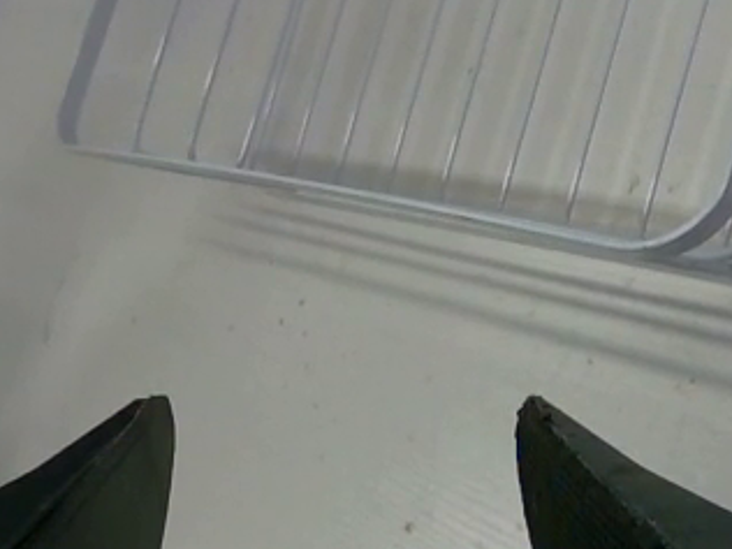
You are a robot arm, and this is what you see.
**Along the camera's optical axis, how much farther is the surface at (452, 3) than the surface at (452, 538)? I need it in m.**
0.065 m

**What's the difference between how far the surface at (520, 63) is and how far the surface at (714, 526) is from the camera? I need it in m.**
0.298 m

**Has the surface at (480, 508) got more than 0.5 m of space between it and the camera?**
no

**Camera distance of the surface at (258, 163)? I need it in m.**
0.484 m

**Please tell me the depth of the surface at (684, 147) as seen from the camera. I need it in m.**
0.328 m

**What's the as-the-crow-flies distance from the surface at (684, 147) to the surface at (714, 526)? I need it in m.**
0.262 m

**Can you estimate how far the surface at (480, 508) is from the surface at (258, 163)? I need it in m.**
0.225 m

